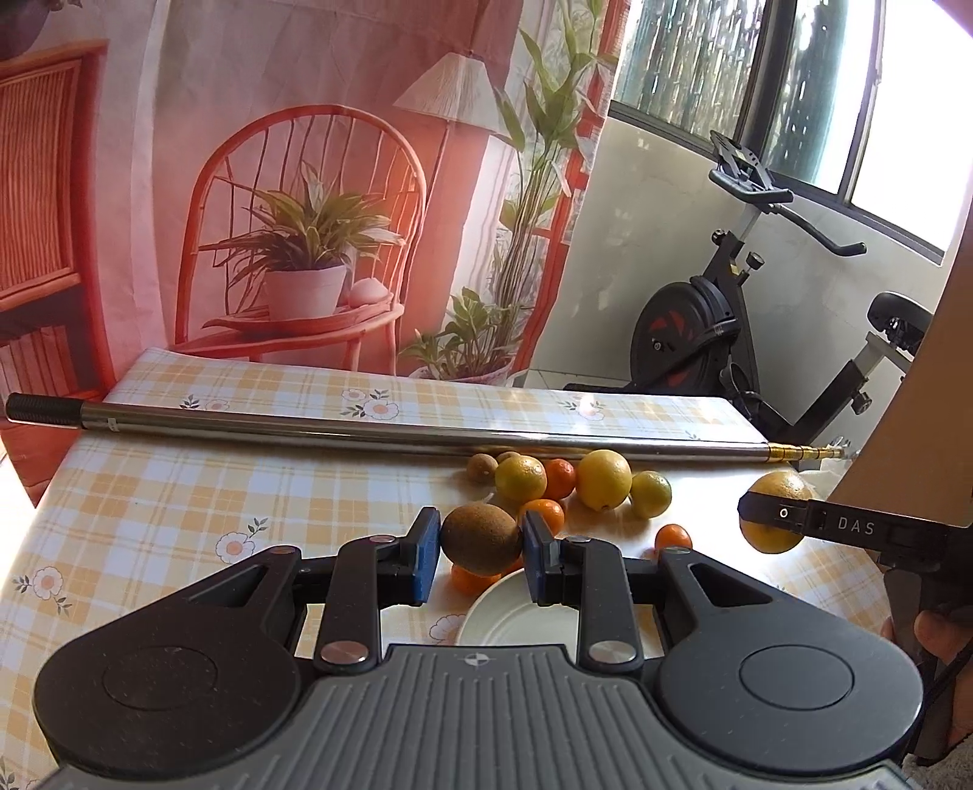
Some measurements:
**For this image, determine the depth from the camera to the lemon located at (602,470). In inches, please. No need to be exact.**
16 inches

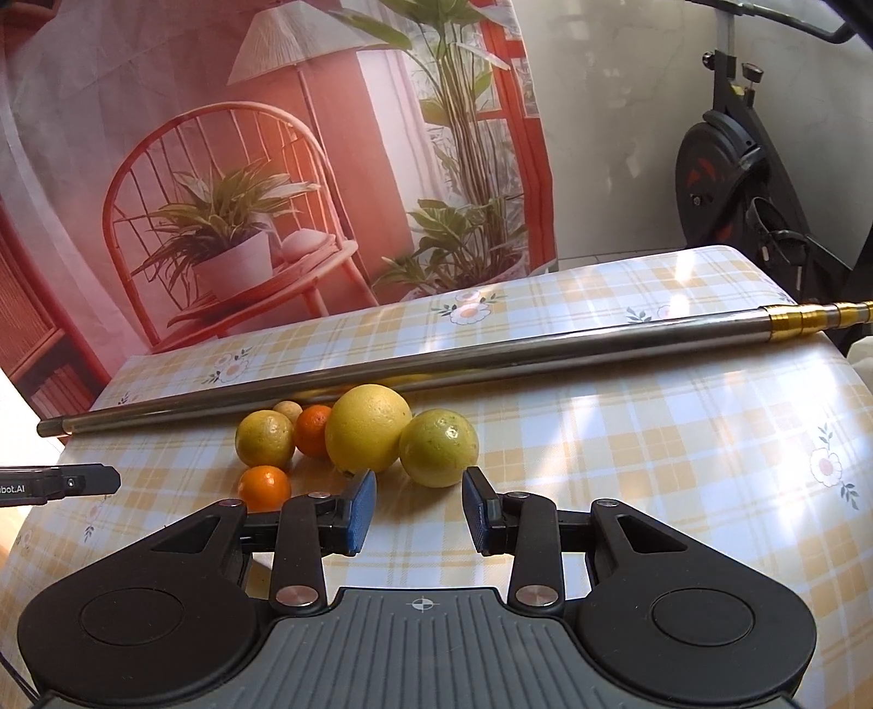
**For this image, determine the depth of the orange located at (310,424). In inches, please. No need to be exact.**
11 inches

